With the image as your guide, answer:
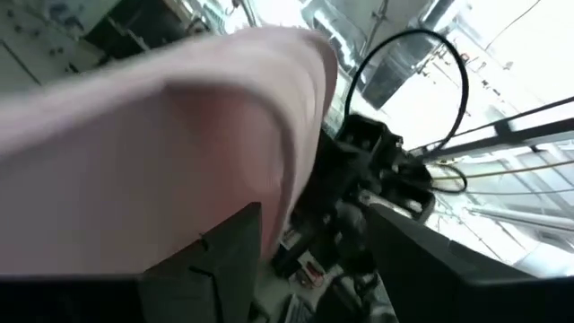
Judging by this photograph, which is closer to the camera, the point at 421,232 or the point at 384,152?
the point at 421,232

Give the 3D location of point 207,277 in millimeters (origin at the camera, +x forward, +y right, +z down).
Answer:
(56, -16, 22)

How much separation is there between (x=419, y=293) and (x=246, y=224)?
0.049 meters

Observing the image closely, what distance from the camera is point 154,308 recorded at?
37mm

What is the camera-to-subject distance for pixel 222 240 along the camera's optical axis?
0.238 feet

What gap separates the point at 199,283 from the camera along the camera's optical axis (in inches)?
2.02

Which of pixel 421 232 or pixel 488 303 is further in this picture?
pixel 421 232

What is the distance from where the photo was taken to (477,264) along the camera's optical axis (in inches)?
2.42

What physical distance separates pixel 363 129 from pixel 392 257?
207 mm

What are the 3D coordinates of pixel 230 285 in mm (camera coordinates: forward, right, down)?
(66, -14, 28)

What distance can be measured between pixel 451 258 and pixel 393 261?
0.90 inches

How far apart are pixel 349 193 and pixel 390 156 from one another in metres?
0.063

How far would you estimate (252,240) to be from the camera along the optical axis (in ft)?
0.282

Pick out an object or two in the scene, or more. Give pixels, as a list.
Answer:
- slide (179, 135)

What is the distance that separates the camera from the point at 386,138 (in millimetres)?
267

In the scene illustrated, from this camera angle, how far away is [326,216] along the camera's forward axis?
21.8cm

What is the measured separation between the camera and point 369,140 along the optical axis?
270 mm

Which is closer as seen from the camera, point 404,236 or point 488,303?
point 488,303
